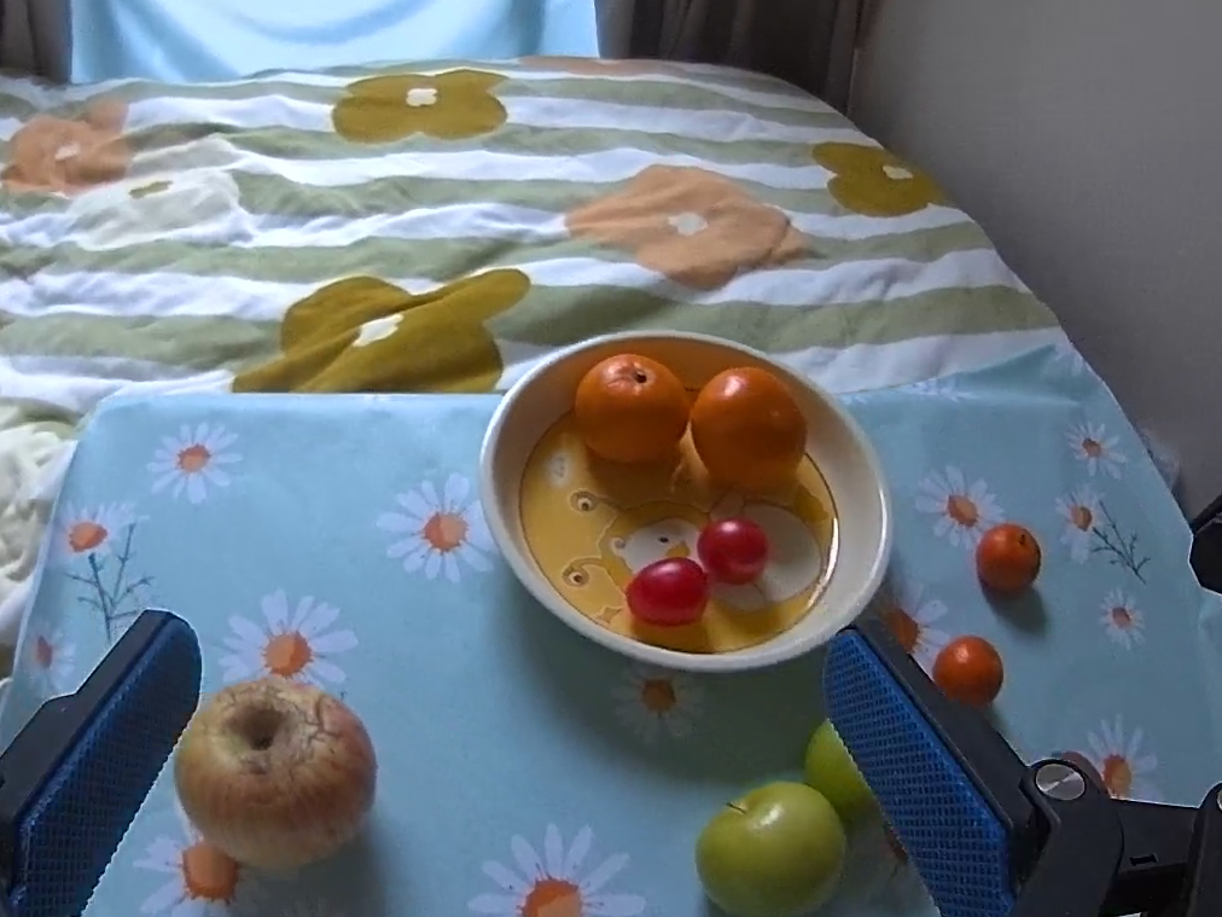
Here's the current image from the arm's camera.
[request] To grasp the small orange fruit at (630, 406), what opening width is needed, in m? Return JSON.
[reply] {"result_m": 0.055}
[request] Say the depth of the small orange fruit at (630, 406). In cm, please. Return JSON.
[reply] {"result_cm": 35.1}
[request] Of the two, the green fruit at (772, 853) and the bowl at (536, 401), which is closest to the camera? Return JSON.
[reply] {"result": "green fruit"}
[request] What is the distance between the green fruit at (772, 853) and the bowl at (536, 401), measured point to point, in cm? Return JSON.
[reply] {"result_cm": 24.3}
